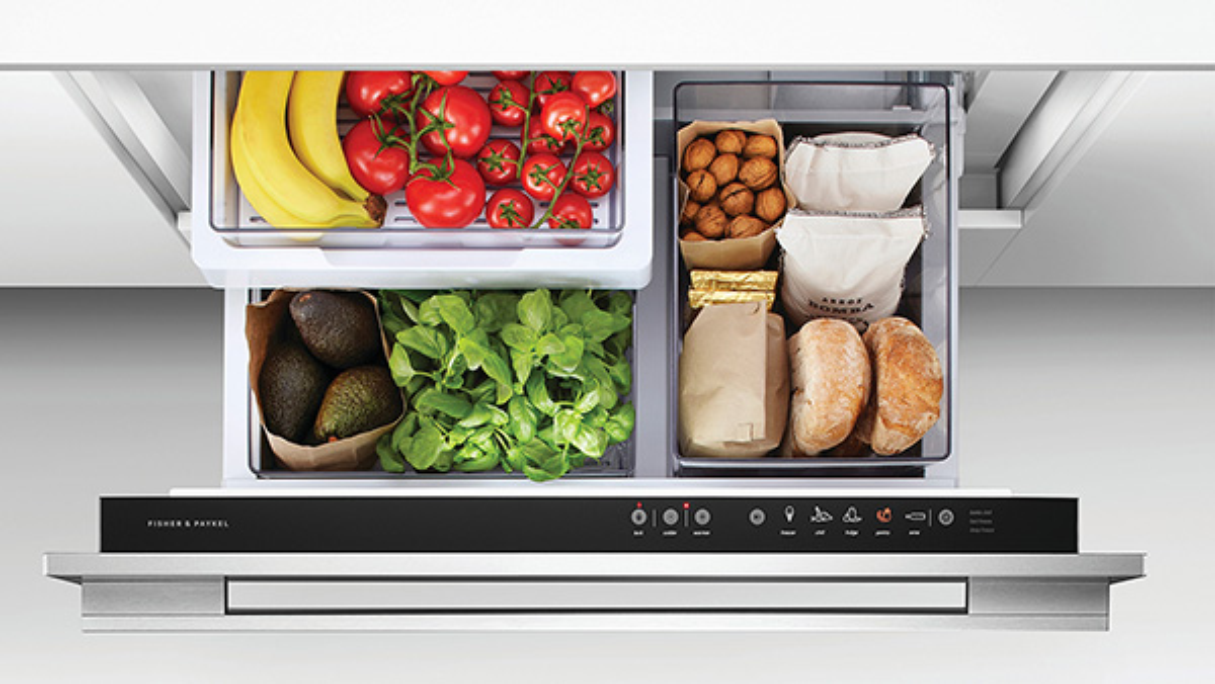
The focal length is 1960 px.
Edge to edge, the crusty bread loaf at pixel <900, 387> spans 0.07 m.
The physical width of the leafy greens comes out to 0.22 m.
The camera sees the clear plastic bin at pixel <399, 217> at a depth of 1.86 m.
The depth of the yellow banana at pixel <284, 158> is 1.80 m.
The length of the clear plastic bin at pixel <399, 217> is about 0.38 m.
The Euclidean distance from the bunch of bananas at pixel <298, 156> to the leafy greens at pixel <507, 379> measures 0.29 m.
